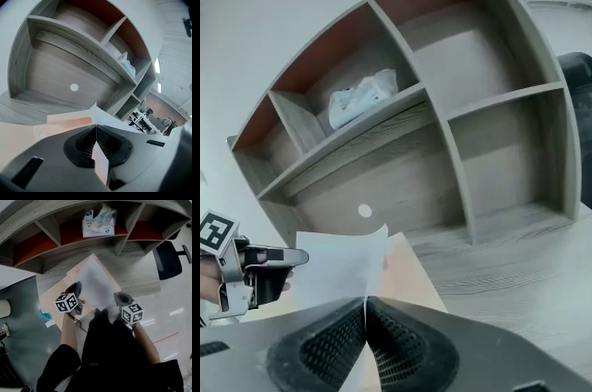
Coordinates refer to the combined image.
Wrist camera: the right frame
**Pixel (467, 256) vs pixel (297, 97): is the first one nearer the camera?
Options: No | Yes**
Yes

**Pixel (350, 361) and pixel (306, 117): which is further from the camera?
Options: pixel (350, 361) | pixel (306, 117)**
pixel (306, 117)

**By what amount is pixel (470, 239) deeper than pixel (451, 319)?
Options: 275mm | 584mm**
275mm

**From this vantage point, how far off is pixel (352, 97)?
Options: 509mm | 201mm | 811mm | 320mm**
320mm

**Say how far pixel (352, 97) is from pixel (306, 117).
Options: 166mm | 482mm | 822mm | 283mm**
166mm

